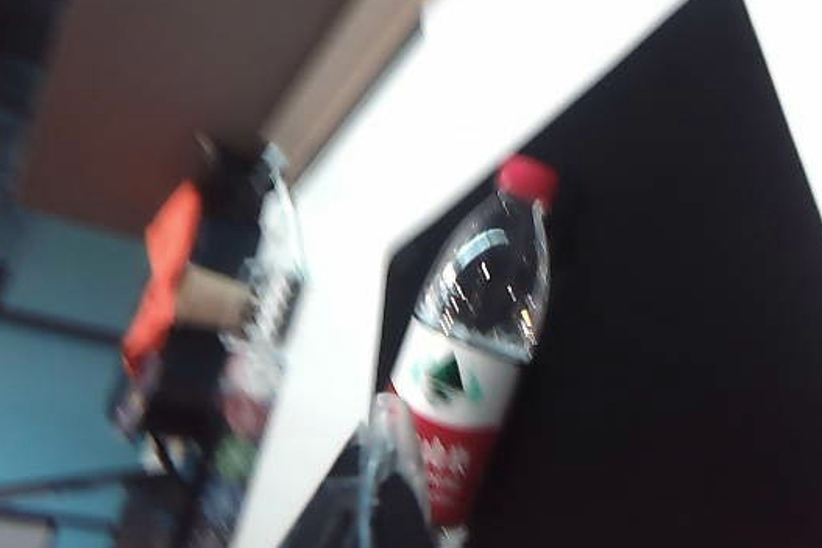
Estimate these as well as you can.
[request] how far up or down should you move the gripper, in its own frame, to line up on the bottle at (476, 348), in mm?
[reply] down 176
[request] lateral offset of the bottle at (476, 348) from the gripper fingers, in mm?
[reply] right 24
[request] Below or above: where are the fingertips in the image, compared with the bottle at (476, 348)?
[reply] below
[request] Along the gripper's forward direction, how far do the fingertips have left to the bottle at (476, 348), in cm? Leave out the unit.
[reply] 19.3
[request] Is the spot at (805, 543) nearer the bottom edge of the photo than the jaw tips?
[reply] yes
